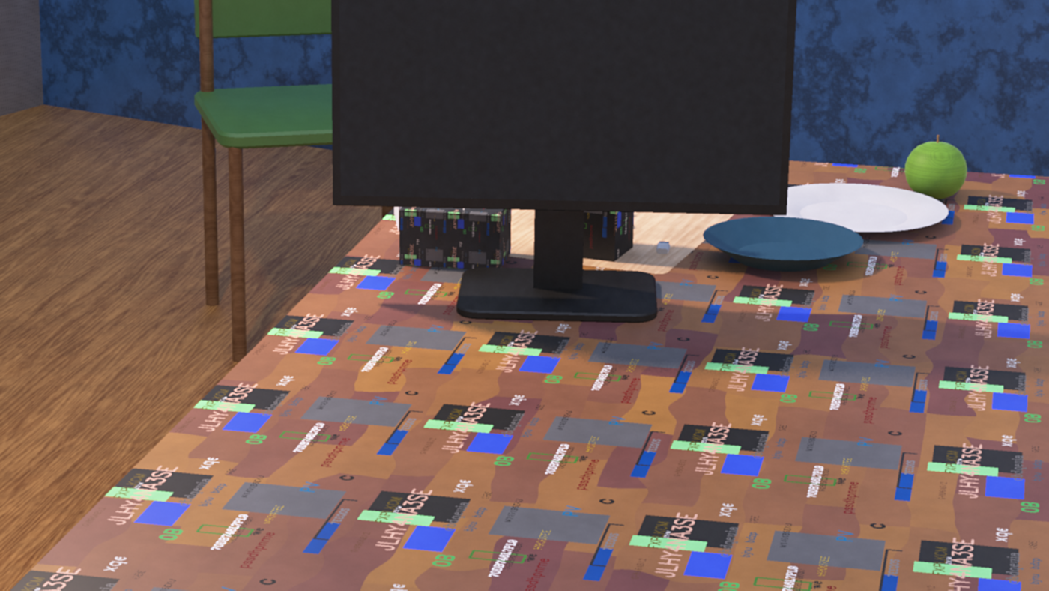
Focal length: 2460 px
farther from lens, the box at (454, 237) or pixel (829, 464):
box at (454, 237)
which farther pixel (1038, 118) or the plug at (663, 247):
pixel (1038, 118)
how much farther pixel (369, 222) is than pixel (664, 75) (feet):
10
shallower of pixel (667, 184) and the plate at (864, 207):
pixel (667, 184)
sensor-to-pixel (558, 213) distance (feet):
9
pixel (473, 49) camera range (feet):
9
